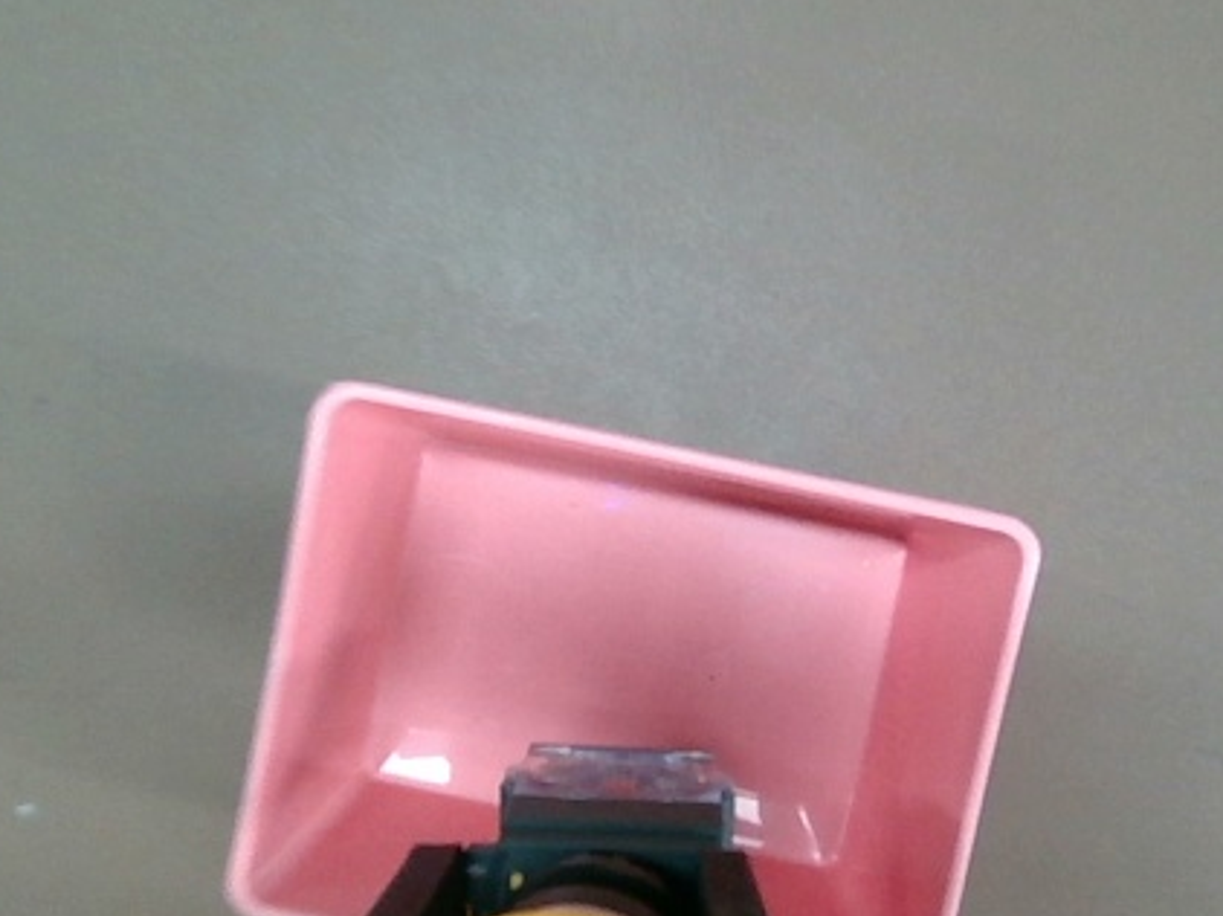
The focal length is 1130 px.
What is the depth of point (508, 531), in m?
0.287
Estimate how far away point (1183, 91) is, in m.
0.286
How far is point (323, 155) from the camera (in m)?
0.281
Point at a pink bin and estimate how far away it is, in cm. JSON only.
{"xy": [508, 578], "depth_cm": 28.7}
